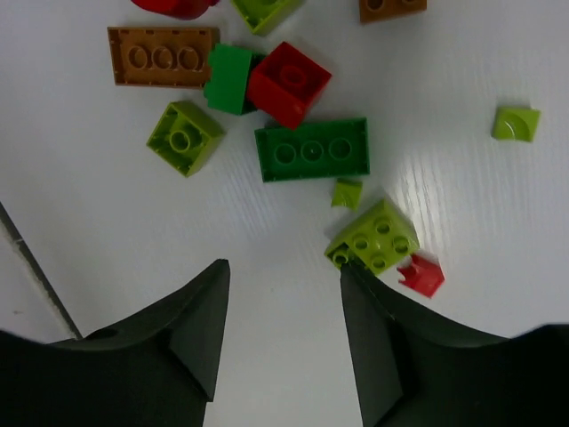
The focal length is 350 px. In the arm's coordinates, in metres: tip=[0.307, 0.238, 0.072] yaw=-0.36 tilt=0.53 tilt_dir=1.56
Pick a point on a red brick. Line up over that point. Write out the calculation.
Red brick: pixel (289, 83)
Where the gripper would land: (310, 207)
Gap right in the picture: about -0.008 m
Gap up in the picture: about 0.075 m
Picture right, in the arm's axes = (cos(yaw), sin(yaw)) = (cos(-0.36), sin(-0.36)) = (0.936, -0.352)
Picture up, in the arm's axes = (-sin(yaw), cos(yaw)) = (0.352, 0.936)
Move = gap right * picture right + gap up * picture up = -0.008 * (0.936, -0.352) + 0.075 * (0.352, 0.936) = (0.019, 0.073) m
Goal = tip + move = (0.307, 0.238) + (0.019, 0.073) = (0.326, 0.311) m
Distance to move = sqrt(0.019^2 + 0.073^2) = 0.075 m
Already lined up (within 0.02 m)? 0.075 >= 0.02, so no
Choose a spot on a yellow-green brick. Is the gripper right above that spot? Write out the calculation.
Yellow-green brick: pixel (373, 236)
Where the gripper would land: (310, 207)
Gap right in the picture: about 0.040 m
Gap up in the picture: about -0.009 m
Picture right, in the arm's axes = (cos(yaw), sin(yaw)) = (cos(-0.36), sin(-0.36)) = (0.936, -0.352)
Picture up, in the arm's axes = (-sin(yaw), cos(yaw)) = (0.352, 0.936)
Move = gap right * picture right + gap up * picture up = 0.040 * (0.936, -0.352) + (-0.009) * (0.352, 0.936) = (0.034, -0.023) m
Goal = tip + move = (0.307, 0.238) + (0.034, -0.023) = (0.341, 0.215) m
Distance to move = sqrt(0.034^2 + (-0.023)^2) = 0.041 m
Lined up (within 0.02 m)? 0.041 >= 0.02, so no
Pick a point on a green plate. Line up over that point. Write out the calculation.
Green plate: pixel (313, 149)
Where the gripper would land: (310, 207)
Gap right in the picture: about 0.003 m
Gap up in the picture: about 0.038 m
Picture right, in the arm's axes = (cos(yaw), sin(yaw)) = (cos(-0.36), sin(-0.36)) = (0.936, -0.352)
Picture up, in the arm's axes = (-sin(yaw), cos(yaw)) = (0.352, 0.936)
Move = gap right * picture right + gap up * picture up = 0.003 * (0.936, -0.352) + 0.038 * (0.352, 0.936) = (0.016, 0.035) m
Goal = tip + move = (0.307, 0.238) + (0.016, 0.035) = (0.323, 0.273) m
Distance to move = sqrt(0.016^2 + 0.035^2) = 0.038 m
Already lined up (within 0.02 m)? 0.038 >= 0.02, so no
